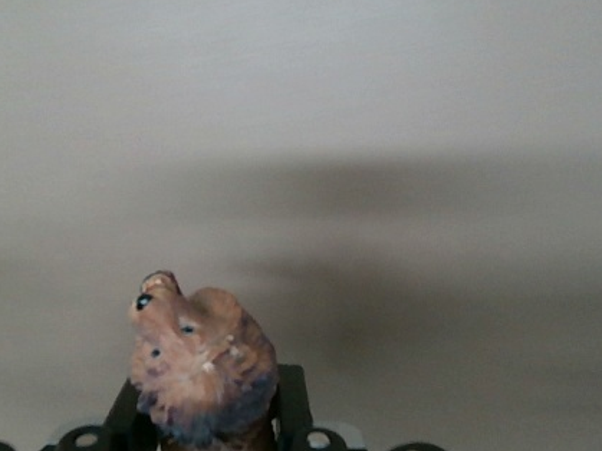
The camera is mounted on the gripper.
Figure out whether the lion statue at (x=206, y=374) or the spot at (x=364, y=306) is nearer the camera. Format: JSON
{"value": "lion statue at (x=206, y=374)"}
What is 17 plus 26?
43
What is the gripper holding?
A brown animal figurine
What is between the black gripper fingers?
A painted animal figure
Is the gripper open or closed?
The gripper is partly open, with its fingers around an object.
